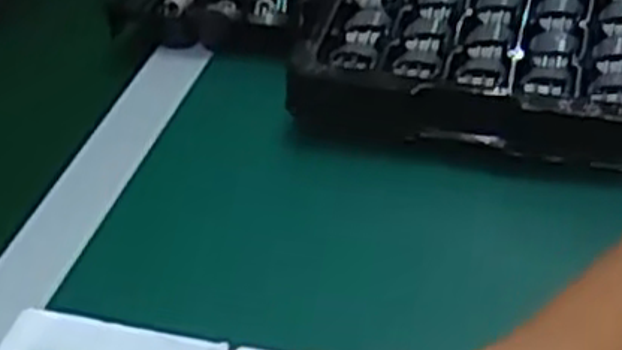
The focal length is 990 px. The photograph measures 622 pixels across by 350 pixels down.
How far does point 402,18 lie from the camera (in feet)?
1.922

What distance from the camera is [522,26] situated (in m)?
0.569

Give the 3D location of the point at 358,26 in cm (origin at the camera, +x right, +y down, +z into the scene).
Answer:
(2.8, -8.8, 58.6)

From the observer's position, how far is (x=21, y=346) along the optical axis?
1.559ft

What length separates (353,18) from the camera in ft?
1.933

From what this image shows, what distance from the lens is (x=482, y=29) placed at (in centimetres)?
57.2

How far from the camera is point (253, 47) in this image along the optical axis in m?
0.657

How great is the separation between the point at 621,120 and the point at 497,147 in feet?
0.224

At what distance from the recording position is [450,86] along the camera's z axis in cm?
53.6

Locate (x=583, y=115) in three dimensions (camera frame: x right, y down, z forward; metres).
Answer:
(0.142, -0.031, 0.506)

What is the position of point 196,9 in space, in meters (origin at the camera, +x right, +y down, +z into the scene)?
(-0.072, -0.106, 0.650)

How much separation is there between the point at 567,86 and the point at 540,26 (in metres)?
0.056

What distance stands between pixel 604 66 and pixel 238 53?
24.8 cm

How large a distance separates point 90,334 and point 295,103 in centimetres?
16.9

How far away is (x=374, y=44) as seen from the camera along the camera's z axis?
57.6 cm

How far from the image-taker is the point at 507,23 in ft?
1.892

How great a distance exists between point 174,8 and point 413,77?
0.192 metres
